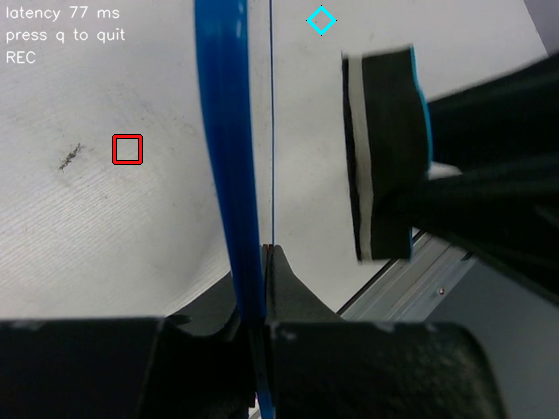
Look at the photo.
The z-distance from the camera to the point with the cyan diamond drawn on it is 41 cm.
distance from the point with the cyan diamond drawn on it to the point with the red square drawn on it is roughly 27 cm
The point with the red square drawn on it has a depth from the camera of 32 cm.
